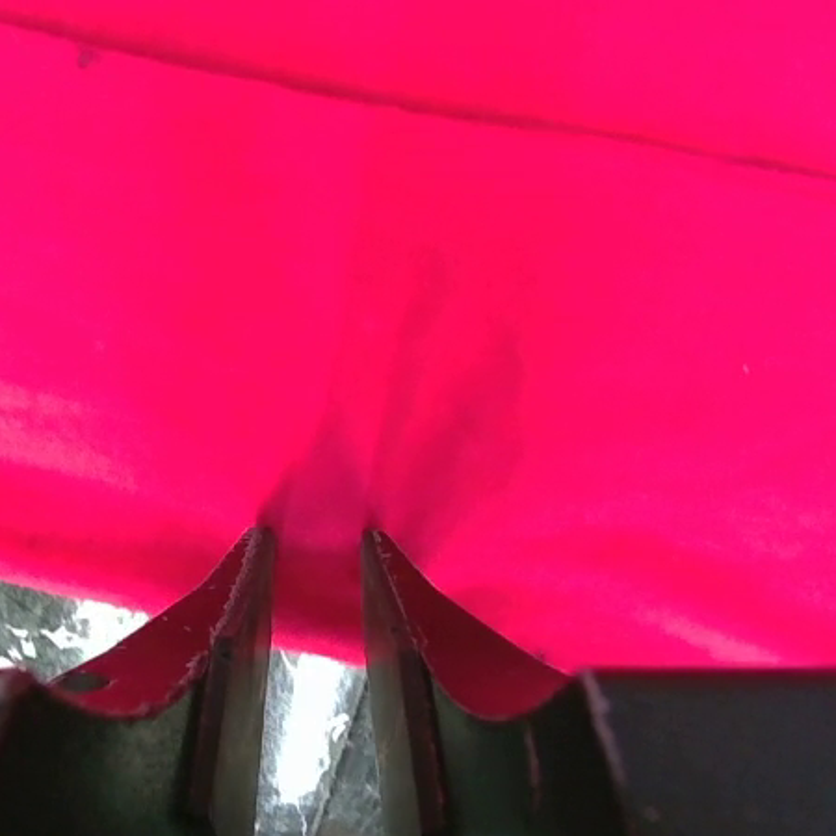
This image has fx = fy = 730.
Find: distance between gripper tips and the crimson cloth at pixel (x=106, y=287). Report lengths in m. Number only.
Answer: 0.064
